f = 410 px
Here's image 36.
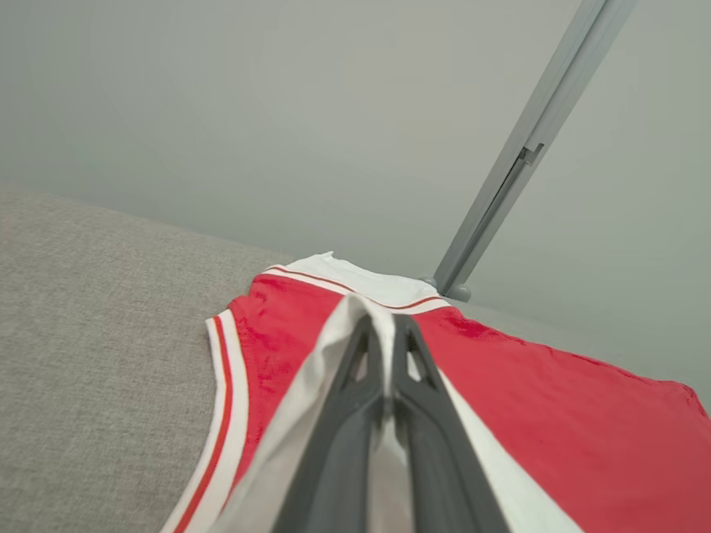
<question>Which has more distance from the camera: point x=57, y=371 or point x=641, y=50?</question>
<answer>point x=641, y=50</answer>
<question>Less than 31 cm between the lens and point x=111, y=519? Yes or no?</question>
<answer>yes</answer>
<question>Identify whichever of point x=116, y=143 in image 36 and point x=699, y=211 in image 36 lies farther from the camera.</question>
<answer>point x=699, y=211 in image 36</answer>
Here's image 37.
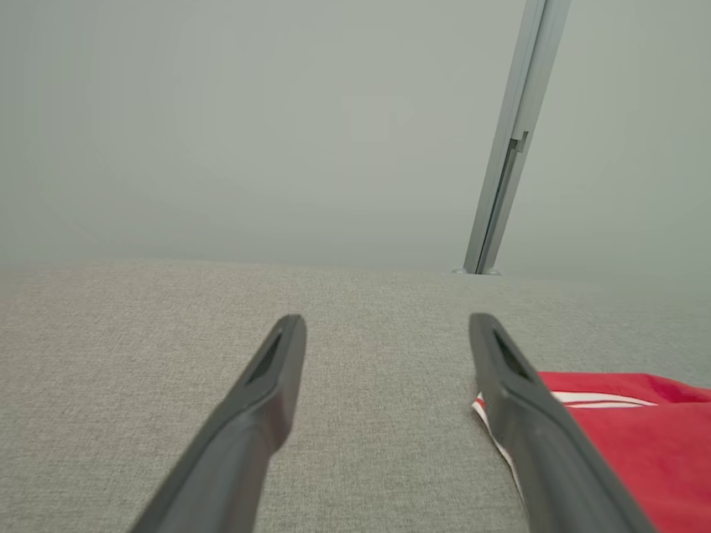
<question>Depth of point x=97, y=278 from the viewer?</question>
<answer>42.1 cm</answer>
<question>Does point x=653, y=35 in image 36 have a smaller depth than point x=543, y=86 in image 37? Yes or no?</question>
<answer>yes</answer>
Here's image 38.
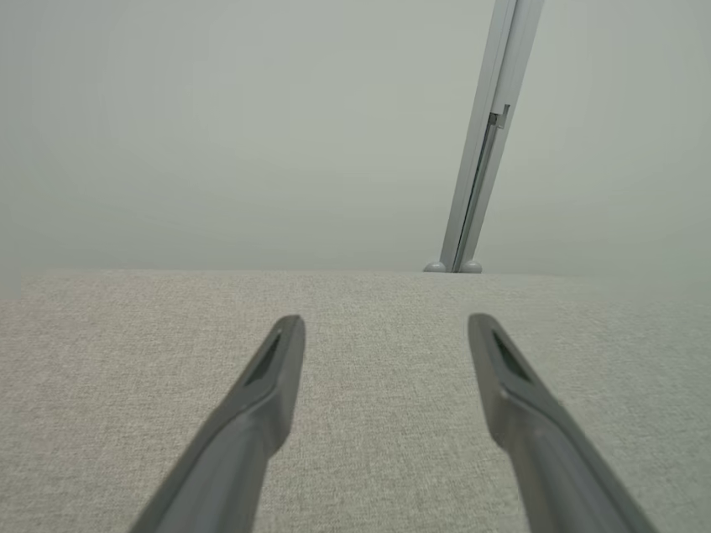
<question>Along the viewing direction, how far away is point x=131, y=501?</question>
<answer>18.1 cm</answer>
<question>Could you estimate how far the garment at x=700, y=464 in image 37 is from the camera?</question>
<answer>19.8 cm</answer>
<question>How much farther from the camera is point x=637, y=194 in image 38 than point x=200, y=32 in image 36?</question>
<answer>20.7 cm</answer>
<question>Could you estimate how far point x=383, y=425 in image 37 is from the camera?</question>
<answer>25.7 cm</answer>
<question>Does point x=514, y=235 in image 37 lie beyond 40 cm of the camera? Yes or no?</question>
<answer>yes</answer>
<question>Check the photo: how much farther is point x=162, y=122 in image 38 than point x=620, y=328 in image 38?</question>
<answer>21.7 cm</answer>
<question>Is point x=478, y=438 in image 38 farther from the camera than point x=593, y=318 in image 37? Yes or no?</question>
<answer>no</answer>
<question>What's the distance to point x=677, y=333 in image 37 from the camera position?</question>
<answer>37.9 cm</answer>
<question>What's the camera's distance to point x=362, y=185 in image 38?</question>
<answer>61.5 cm</answer>
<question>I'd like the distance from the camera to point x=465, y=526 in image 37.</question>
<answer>20.3 cm</answer>
